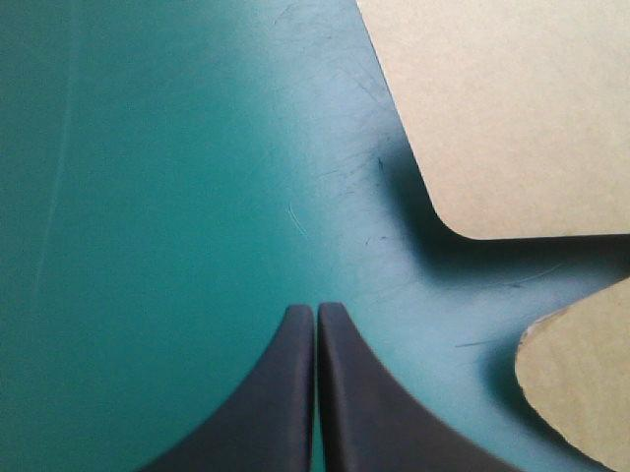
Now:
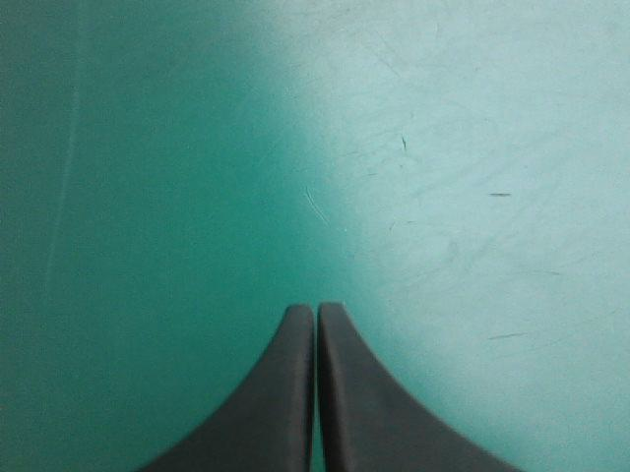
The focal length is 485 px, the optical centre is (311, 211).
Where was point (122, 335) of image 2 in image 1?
[111, 342]
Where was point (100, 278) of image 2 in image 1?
[91, 287]
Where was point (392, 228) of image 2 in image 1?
[368, 243]
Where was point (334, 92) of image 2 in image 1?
[316, 115]
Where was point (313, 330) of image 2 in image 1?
on the gripper
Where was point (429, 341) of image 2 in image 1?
[401, 348]
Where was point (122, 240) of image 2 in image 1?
[112, 251]
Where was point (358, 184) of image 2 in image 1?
[338, 201]
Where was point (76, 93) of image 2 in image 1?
[68, 109]
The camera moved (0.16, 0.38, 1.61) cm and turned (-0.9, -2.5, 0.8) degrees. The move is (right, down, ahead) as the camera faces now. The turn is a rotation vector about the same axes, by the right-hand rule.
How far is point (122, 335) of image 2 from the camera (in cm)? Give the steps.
Match in image 1: (111, 342)
Lens distortion: small
Without the rotation = (111, 342) rotated by (0.9, 2.5, -0.8) degrees = (138, 334)
Shift in x = 138 - 122 = 16 px
Pixels from centre = 138 - 311 = -173 px
Depth = (focal length * move right - pixels from centre * move ahead) / shift = (485 * 0.16 - (-173) * 1.61) / 16 = (77.6 - (-278.53)) / 16 = 356.13 / 16 = 22.3 cm
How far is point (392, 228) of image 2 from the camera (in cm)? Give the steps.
Match in image 1: (368, 243)
Lens distortion: small
Without the rotation = (368, 243) rotated by (0.9, 2.5, -0.8) degrees = (390, 235)
Shift in y = 235 - 228 = 7 px, too small to triangulate
Depth ~ 22.2 cm
